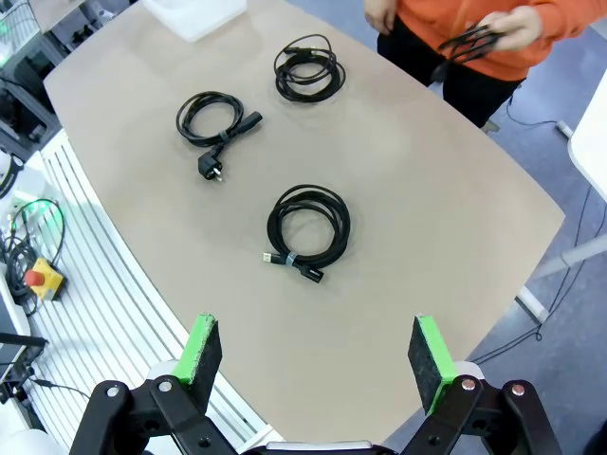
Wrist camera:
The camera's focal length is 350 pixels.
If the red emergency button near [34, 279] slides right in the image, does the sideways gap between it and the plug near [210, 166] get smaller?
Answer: Yes
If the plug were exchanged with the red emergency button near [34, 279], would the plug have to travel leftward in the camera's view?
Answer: Yes
